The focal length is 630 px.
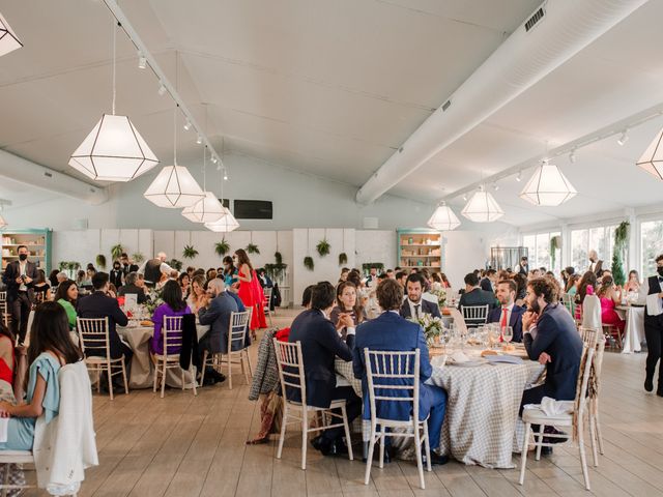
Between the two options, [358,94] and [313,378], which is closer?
[313,378]

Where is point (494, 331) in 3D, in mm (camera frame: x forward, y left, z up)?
(5355, -1383, -707)

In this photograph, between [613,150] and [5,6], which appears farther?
[613,150]

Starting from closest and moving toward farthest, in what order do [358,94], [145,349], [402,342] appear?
[402,342]
[145,349]
[358,94]

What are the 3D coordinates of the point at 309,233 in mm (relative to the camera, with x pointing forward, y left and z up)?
(18781, 662, 447)

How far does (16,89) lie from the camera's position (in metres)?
9.75

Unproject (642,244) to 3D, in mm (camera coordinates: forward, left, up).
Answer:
(13250, -6530, 76)

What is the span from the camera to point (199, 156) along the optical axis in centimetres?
1905

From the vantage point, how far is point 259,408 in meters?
6.29

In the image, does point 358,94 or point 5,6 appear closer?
point 5,6

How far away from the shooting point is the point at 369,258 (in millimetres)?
19438

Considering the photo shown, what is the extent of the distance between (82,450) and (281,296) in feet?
51.5

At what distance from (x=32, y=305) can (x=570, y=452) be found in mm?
9817

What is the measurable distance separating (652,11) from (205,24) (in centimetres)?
545

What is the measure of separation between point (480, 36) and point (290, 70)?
11.4ft

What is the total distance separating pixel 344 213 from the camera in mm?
20047

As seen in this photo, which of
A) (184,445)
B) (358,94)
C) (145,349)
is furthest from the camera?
(358,94)

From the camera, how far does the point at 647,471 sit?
437cm

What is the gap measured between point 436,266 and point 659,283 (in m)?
12.7

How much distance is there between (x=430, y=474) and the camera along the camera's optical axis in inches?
171

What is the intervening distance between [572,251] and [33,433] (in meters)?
15.5

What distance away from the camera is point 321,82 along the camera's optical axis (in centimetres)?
933

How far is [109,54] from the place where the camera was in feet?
30.0
